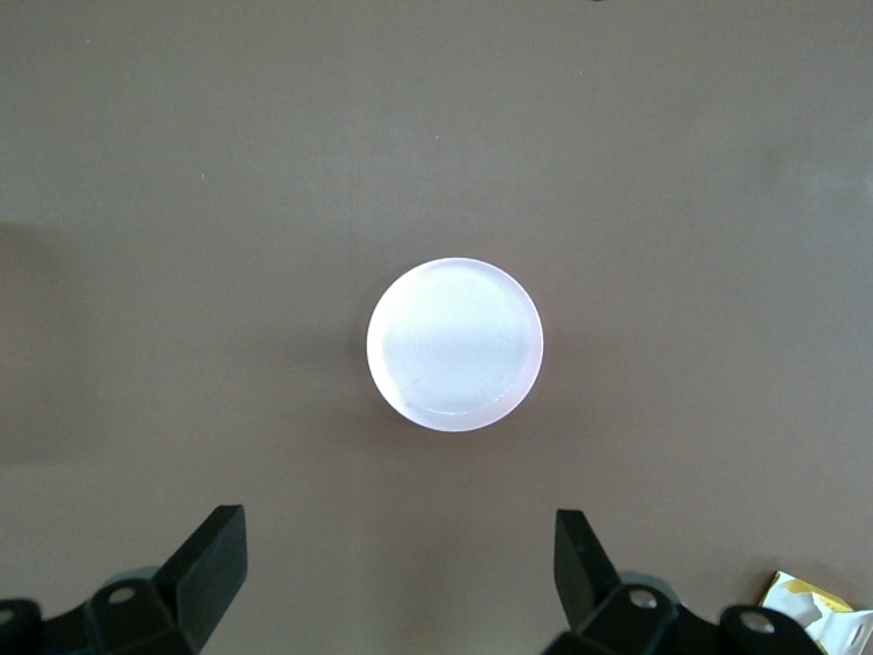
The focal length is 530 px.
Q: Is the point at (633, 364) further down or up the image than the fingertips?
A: up
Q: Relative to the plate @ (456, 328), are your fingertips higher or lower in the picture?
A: lower
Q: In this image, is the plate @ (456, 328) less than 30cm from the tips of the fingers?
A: no
